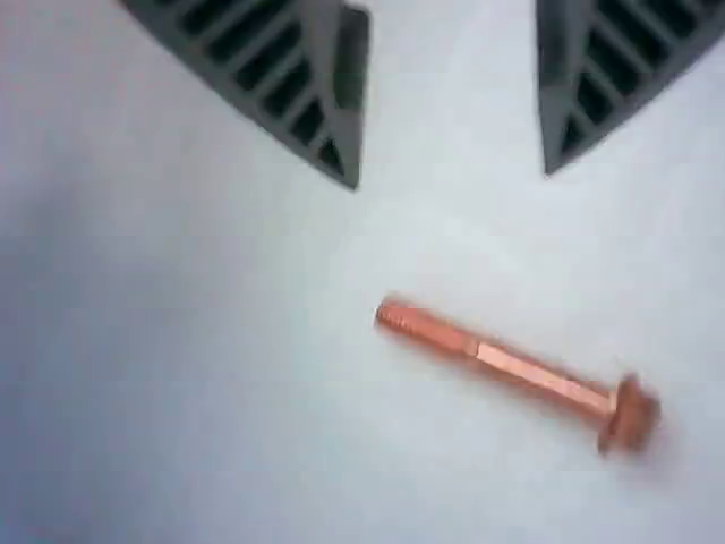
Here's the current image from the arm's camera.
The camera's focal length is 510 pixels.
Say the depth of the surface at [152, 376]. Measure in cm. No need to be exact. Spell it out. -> Twenty-six centimetres
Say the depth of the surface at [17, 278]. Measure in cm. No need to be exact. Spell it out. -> Twenty-four centimetres
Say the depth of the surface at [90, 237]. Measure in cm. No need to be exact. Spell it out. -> Twenty-five centimetres
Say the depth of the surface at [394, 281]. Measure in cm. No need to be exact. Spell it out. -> Twenty-eight centimetres
